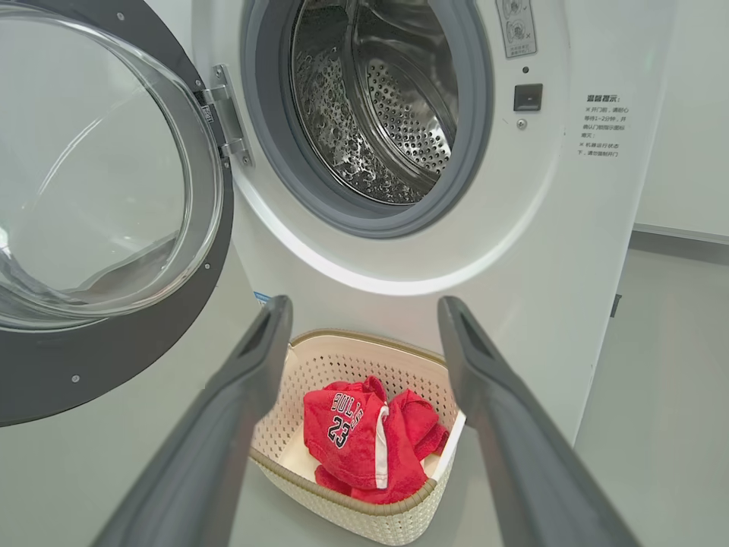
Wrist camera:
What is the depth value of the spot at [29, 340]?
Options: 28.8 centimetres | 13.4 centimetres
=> 28.8 centimetres
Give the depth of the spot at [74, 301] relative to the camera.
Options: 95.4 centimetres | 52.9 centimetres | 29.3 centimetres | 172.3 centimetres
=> 29.3 centimetres
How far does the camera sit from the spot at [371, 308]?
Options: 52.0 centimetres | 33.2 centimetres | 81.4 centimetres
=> 52.0 centimetres
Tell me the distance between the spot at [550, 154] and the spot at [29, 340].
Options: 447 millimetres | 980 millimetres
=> 447 millimetres
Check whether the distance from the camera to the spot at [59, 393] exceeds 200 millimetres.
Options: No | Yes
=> Yes
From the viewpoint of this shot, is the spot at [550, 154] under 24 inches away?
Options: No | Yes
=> Yes
